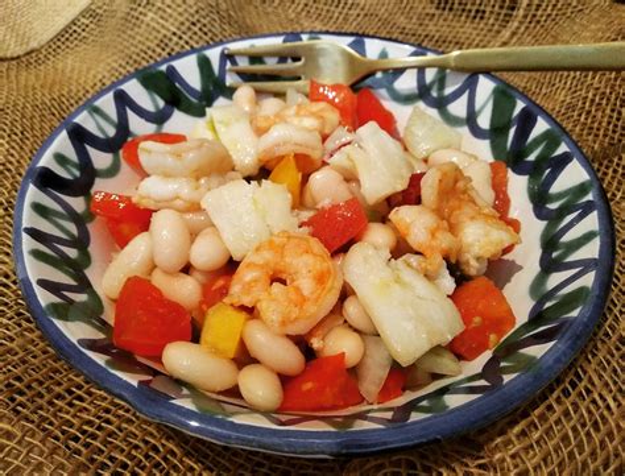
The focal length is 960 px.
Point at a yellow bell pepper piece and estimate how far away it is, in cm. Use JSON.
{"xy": [289, 177], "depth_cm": 32.6}
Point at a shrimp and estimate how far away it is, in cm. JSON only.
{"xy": [296, 288], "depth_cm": 28.5}
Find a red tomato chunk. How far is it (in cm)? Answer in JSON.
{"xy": [480, 317], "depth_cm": 29.7}
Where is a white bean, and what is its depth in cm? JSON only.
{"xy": [199, 367], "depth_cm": 27.7}
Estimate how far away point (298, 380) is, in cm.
28.7
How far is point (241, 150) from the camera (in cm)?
33.6
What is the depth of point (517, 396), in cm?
25.7
